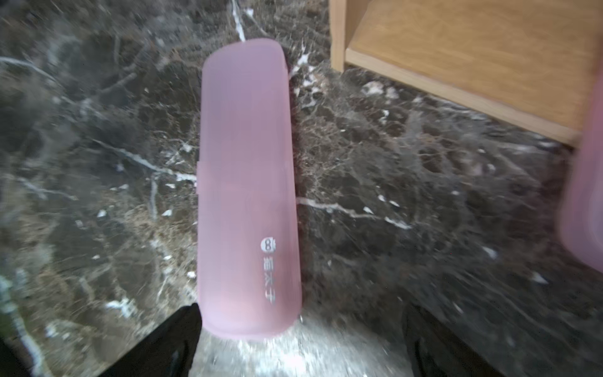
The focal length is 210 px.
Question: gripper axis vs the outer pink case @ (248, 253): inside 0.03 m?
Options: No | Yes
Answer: No

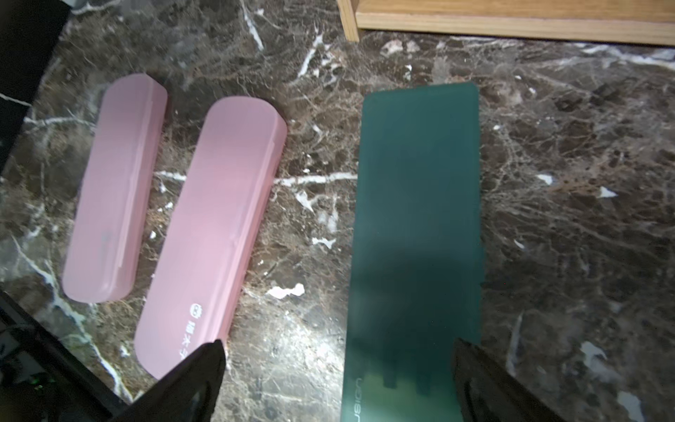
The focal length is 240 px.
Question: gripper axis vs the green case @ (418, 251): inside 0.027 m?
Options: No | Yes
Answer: No

